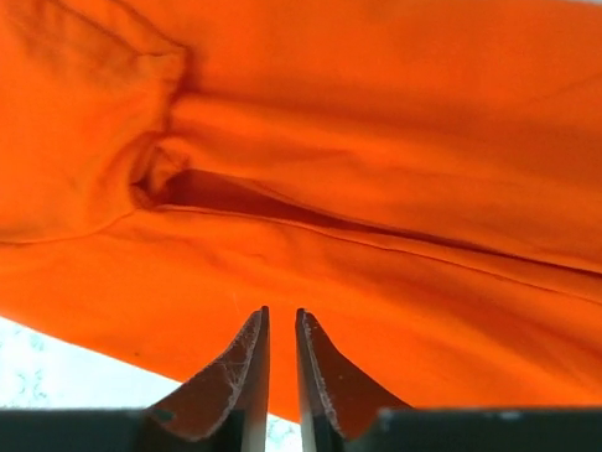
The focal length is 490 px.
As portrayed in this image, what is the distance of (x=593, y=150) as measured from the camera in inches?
6.85

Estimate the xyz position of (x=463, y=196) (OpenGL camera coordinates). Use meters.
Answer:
(0.064, 0.011, -0.193)

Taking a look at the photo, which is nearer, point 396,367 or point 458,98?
point 458,98

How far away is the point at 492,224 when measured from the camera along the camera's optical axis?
7.56 inches

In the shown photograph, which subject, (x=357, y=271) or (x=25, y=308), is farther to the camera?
(x=25, y=308)

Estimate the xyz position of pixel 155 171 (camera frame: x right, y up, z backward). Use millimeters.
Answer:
(-70, 26, -233)

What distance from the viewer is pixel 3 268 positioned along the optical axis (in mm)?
275

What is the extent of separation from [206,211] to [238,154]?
0.106 feet

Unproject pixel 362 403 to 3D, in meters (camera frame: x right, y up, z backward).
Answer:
(0.010, -0.029, -0.079)

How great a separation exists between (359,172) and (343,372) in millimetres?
121

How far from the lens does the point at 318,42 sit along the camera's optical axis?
0.194m

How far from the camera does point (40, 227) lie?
0.260 metres

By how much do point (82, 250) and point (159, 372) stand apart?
7.9 cm

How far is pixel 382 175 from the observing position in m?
0.202

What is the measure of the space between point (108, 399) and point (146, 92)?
188 millimetres

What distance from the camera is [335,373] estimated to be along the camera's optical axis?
0.312 feet

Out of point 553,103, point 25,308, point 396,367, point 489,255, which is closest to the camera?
point 553,103

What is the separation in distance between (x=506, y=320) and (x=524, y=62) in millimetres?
99

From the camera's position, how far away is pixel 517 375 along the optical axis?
0.669 feet

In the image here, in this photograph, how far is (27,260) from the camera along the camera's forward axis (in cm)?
26.8

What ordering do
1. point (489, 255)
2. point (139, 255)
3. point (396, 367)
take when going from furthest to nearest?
point (139, 255) → point (396, 367) → point (489, 255)

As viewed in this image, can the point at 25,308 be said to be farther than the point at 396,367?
Yes
